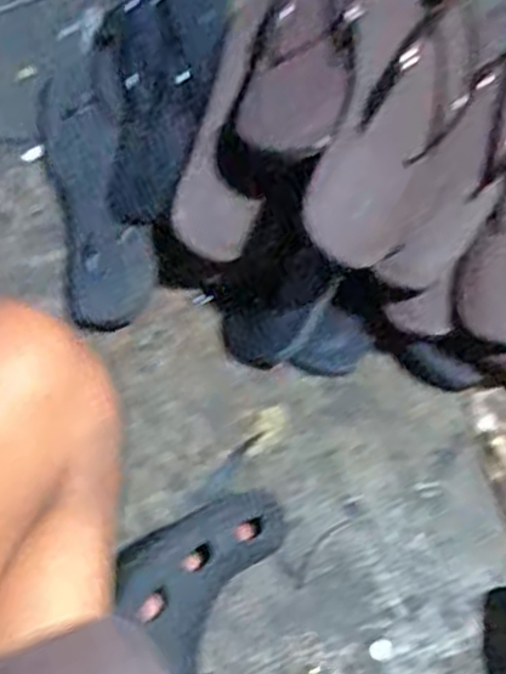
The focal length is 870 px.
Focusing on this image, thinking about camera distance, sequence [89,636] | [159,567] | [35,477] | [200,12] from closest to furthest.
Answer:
[89,636], [35,477], [159,567], [200,12]

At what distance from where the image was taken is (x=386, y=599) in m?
0.598

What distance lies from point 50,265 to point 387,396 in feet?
0.948

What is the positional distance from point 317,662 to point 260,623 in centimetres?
4.6

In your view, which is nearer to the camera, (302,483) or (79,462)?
(79,462)

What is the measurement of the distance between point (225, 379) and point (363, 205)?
16.7 centimetres

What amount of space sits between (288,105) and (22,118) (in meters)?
0.276

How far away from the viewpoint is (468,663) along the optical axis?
0.584m

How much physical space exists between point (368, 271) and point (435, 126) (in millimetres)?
106

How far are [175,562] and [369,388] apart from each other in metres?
0.244

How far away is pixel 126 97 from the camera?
29.87 inches

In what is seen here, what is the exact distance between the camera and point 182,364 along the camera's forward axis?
0.677 m

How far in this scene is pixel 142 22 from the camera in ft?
2.483

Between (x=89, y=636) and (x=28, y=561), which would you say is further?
(x=28, y=561)

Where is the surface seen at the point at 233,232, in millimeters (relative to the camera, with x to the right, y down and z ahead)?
(-15, -75, 651)

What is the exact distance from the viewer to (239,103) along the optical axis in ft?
2.116

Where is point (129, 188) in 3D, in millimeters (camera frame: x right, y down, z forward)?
(-101, -118, 716)

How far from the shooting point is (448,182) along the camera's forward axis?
0.637 meters

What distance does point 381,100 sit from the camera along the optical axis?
0.602 m

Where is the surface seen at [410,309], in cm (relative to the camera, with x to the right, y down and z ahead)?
(11.5, -1.9, 65.2)

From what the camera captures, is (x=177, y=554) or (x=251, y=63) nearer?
(x=177, y=554)

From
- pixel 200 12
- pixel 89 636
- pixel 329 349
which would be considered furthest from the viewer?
pixel 200 12

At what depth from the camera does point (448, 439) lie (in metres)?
0.662
